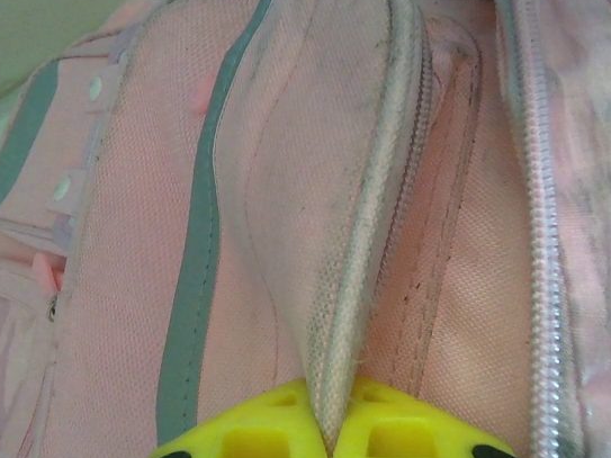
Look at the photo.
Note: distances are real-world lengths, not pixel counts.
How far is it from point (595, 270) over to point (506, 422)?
They're about 3.1cm apart.
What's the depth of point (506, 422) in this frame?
7.4cm, roughly.
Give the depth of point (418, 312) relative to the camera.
8.5cm, roughly.
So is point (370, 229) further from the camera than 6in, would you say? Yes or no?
No
